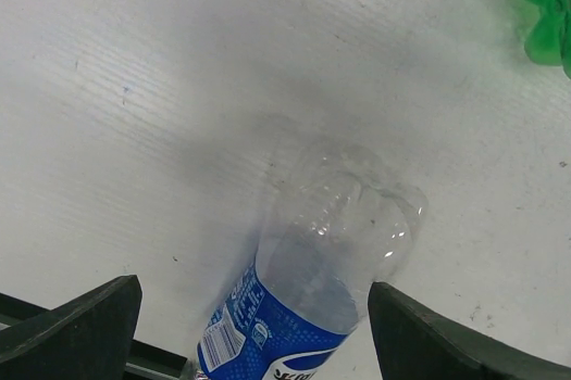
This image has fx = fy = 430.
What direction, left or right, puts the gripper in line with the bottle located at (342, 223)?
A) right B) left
A)
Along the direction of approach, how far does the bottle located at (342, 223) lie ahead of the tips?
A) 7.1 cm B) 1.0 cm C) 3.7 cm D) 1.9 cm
A)
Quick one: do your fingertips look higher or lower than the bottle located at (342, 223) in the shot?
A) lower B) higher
A)
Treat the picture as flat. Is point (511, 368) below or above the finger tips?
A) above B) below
B)
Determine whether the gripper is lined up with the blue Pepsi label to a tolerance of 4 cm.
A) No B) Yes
A)
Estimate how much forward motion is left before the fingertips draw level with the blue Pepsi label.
1.1 cm.
